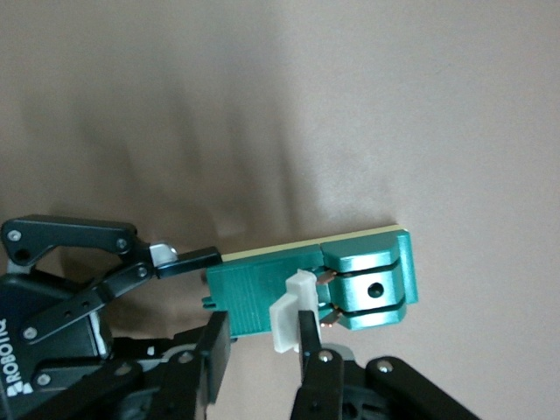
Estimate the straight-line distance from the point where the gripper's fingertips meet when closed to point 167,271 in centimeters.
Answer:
6.4

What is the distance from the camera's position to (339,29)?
19.8cm

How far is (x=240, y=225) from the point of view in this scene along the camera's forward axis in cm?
21.5

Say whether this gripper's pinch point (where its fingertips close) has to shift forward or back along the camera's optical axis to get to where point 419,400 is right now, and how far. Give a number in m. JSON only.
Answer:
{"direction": "back", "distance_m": 0.071}

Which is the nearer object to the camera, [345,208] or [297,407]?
[297,407]

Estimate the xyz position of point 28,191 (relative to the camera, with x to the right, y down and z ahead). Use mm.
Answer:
(-161, -13, 213)

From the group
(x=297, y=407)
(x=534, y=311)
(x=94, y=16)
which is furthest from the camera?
(x=534, y=311)

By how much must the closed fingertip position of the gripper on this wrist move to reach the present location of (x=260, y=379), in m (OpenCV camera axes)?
(-0.004, 0.055, 0.067)

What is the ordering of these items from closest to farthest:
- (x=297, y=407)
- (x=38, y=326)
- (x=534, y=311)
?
1. (x=297, y=407)
2. (x=38, y=326)
3. (x=534, y=311)

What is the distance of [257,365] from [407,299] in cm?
10.9

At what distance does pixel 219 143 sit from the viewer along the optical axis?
0.683 ft

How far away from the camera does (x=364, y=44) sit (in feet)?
0.65

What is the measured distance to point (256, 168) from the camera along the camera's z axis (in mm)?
210

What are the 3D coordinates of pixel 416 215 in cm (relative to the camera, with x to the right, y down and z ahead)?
(8.4, 0.3, 21.3)

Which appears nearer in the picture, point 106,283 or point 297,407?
point 297,407

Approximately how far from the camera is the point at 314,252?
0.19m

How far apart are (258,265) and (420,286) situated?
0.11 meters

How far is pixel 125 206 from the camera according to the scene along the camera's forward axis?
0.702ft

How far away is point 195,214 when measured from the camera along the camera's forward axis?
8.44 inches

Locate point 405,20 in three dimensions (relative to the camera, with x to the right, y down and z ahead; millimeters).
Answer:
(72, -112, 197)

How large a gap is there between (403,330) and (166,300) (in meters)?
0.16

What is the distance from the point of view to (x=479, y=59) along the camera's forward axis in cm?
19.9

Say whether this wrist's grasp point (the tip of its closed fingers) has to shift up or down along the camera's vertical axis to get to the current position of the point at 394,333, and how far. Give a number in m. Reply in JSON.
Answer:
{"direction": "down", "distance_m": 0.022}

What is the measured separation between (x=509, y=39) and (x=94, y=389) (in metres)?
0.26

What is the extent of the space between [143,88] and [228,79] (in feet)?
0.17

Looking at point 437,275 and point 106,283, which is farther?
point 437,275

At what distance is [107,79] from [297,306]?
0.17m
